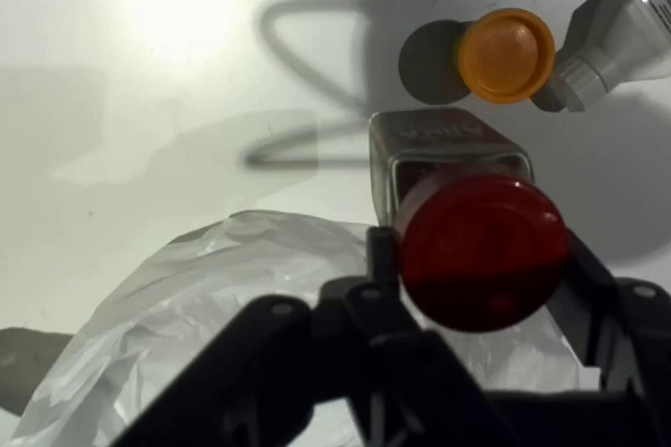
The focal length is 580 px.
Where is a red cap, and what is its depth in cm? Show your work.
Position in the image: (481, 229)
Endpoints: (400, 245), (564, 259)
Size in pixels = sqrt((564 - 400)**2 + (259 - 245)**2) = 165 px
Physical size ~ 4.2 cm
Distance = focal length * physical size / size in pixels = 580 * 4.2 / 165 = 14.8 cm
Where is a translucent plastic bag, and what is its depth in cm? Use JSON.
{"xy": [266, 253], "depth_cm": 33.4}
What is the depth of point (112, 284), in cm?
39.8
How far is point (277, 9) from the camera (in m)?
0.345
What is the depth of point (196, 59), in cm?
35.1
